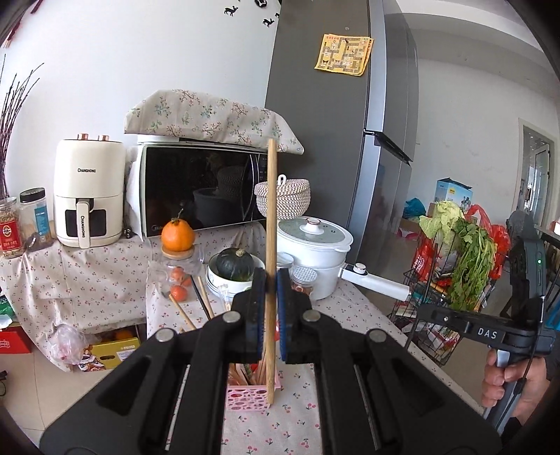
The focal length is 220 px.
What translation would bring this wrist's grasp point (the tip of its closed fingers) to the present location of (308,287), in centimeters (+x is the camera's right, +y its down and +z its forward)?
(8.6, 11.7, 33.1)

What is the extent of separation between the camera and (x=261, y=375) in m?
0.265

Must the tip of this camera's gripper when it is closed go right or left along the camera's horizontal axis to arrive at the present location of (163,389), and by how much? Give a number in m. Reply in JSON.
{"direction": "left", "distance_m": 0.032}

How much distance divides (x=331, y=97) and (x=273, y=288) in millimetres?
832

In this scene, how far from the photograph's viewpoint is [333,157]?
0.766 meters

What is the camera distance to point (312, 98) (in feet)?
2.570

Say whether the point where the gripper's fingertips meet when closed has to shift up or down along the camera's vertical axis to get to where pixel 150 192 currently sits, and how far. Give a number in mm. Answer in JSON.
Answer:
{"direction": "up", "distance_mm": 104}

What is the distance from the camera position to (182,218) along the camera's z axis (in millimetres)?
572

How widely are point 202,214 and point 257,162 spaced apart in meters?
0.241

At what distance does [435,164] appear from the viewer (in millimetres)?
2102

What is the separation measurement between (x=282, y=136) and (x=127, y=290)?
69.5 cm

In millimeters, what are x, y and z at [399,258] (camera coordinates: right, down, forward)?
(1168, 348, 1672)

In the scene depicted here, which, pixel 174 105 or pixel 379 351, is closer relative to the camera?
pixel 379 351

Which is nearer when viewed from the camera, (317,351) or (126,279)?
(317,351)

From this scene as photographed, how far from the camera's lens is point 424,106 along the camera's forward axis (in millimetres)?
2036

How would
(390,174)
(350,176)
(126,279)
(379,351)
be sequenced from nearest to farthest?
(379,351), (126,279), (350,176), (390,174)

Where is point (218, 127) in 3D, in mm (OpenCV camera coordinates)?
(-139, -251, 531)

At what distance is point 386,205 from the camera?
87.3 cm

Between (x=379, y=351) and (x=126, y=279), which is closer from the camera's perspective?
(x=379, y=351)

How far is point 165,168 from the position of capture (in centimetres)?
48.6

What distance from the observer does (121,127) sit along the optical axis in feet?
1.944

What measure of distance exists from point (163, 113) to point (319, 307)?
0.620 m

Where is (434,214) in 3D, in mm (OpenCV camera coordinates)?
(447, -17, 461)

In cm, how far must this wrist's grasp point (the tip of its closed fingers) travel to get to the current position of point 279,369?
32.0

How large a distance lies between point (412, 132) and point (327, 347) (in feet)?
4.533

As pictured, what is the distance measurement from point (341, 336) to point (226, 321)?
4.3 centimetres

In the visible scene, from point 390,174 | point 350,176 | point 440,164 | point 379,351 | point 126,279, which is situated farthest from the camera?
point 440,164
